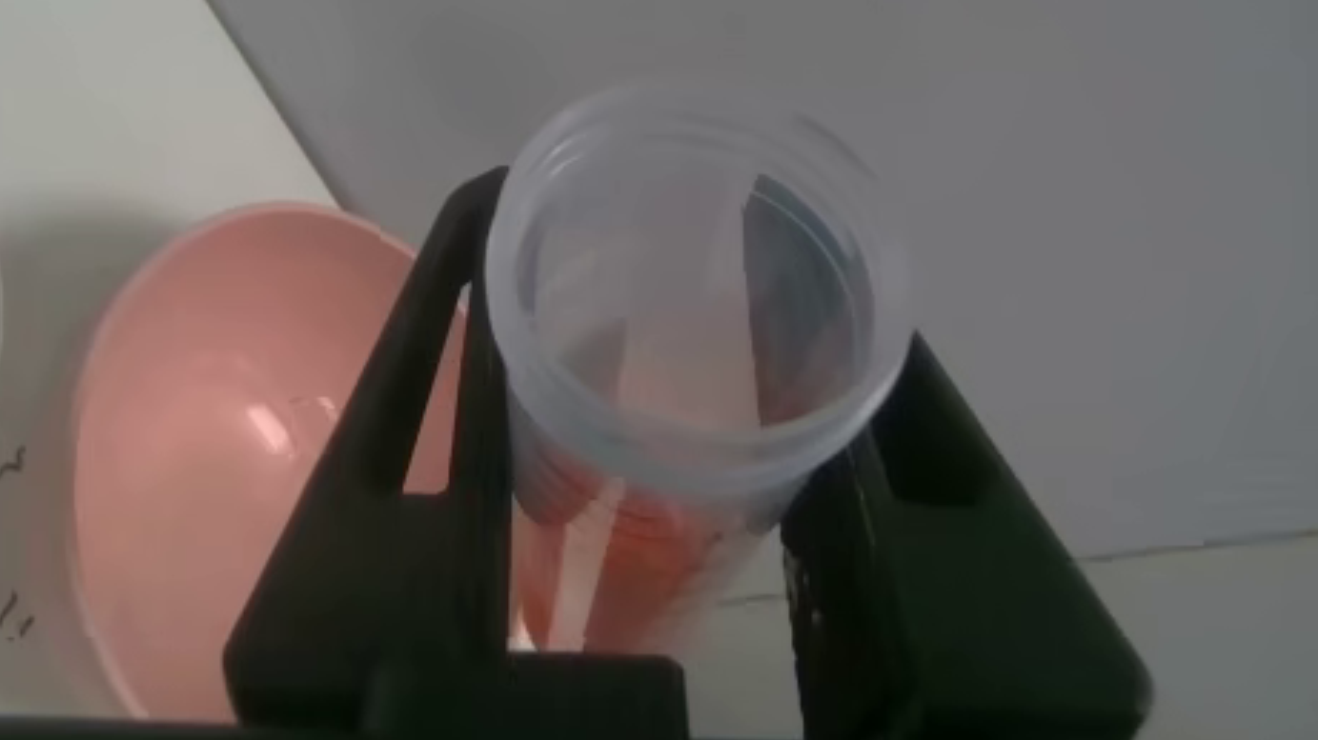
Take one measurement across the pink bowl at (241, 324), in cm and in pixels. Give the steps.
Actual size ≈ 12.1 cm
Edge pixels: (106, 670), (289, 208)
Apparent size = √((289 - 106)² + (670 - 208)²) = 497 px
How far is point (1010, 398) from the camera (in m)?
0.310
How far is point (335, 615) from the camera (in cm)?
6.8
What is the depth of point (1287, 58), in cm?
23.6
